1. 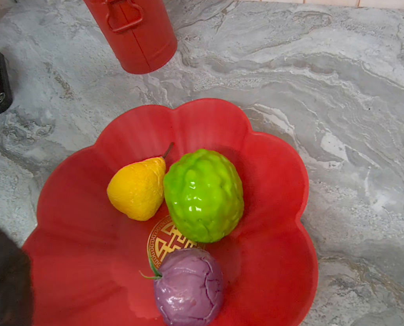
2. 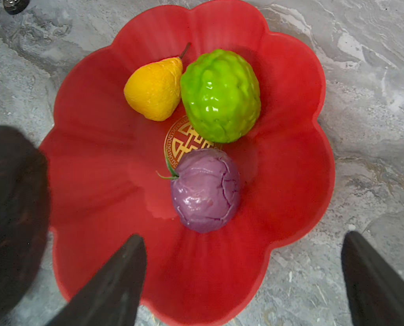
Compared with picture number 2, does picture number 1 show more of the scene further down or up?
Up.

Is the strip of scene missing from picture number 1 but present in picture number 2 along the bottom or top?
Bottom.

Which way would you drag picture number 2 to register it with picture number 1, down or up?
Down.

